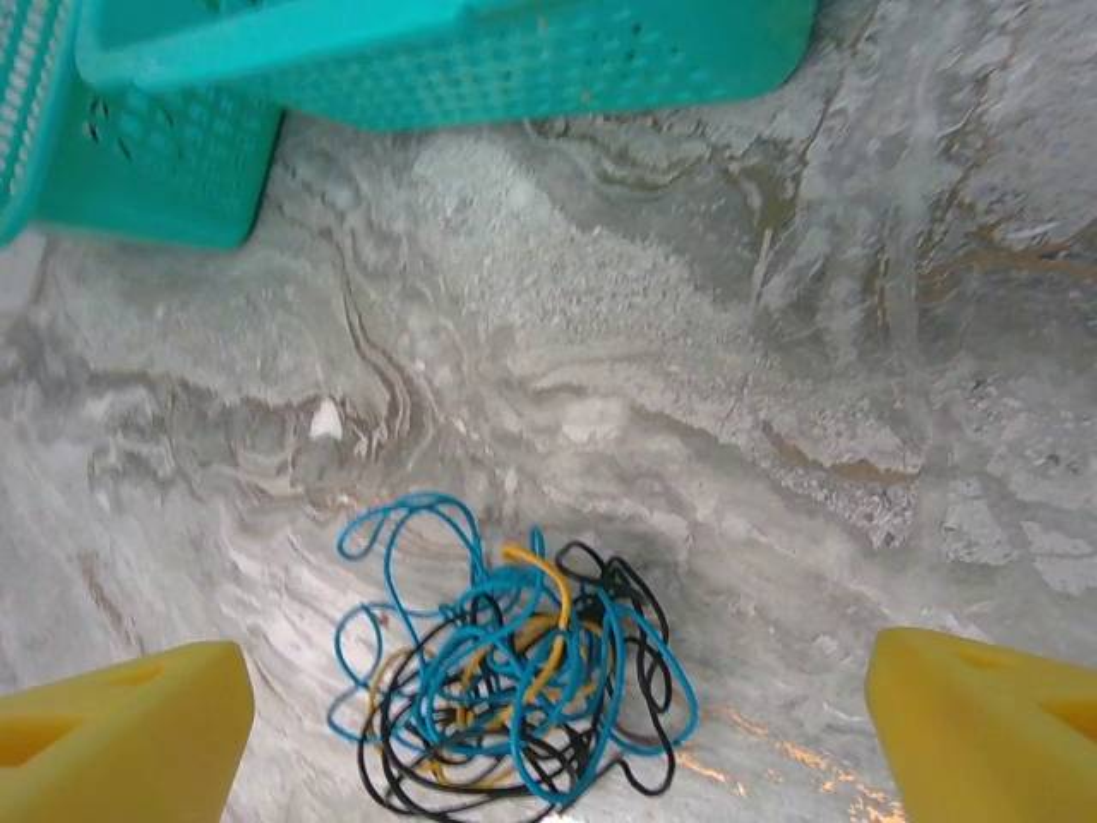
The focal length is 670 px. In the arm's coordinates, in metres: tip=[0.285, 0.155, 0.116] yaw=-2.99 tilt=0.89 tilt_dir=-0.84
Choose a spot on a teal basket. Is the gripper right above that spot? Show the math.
Teal basket: at (398, 64)
Spot straight below the gripper: (773, 627)
Gap right in the picture: about -0.068 m
Gap up in the picture: about 0.158 m
Picture right, in the arm's axes = (cos(yaw), sin(yaw)) = (cos(-2.99), sin(-2.99)) = (-0.989, -0.151)
Picture up, in the arm's axes = (-sin(yaw), cos(yaw)) = (0.151, -0.989)
Move = gap right * picture right + gap up * picture up = -0.068 * (-0.989, -0.151) + 0.158 * (0.151, -0.989) = (0.091, -0.146) m
Goal = tip + move = (0.285, 0.155) + (0.091, -0.146) = (0.376, 0.009) m
Distance to move = sqrt(0.091^2 + (-0.146)^2) = 0.172 m
Lined up (within 0.02 m)? 0.172 >= 0.02, so no
